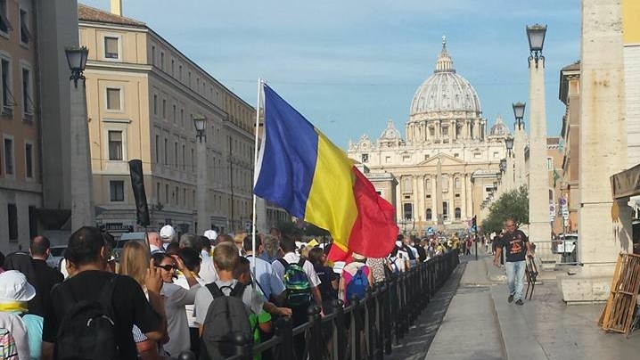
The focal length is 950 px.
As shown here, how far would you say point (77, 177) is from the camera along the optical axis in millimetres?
25172

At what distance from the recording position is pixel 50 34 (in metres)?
39.2

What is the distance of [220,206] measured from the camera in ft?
237

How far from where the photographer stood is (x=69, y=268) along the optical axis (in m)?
5.59

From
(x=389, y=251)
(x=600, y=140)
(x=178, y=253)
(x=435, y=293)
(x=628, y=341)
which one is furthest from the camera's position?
(x=435, y=293)

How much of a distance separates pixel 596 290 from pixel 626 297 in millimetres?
3806

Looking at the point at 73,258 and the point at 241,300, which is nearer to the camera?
the point at 73,258

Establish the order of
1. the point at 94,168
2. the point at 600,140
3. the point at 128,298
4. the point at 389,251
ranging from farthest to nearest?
the point at 94,168 > the point at 600,140 > the point at 389,251 > the point at 128,298

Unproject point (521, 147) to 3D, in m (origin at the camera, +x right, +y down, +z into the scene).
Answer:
(8.97, -1.45, 42.12)

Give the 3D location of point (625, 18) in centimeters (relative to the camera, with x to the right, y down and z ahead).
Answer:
(691, -366, 2147)

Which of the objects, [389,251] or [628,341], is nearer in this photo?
[389,251]

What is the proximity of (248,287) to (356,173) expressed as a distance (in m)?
2.26

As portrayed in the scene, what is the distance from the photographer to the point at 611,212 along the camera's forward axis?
1535 cm

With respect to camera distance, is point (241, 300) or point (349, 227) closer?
point (241, 300)

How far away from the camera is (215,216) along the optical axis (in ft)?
227

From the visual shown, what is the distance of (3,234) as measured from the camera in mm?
33094

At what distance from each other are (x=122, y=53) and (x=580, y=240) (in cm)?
4279

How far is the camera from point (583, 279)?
15.5 metres

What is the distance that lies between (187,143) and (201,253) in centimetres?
5673

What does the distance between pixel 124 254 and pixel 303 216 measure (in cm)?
213

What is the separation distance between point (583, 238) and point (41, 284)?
9713 millimetres

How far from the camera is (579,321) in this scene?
13.5 meters

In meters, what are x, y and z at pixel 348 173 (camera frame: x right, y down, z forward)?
(0.25, -0.06, 8.46)
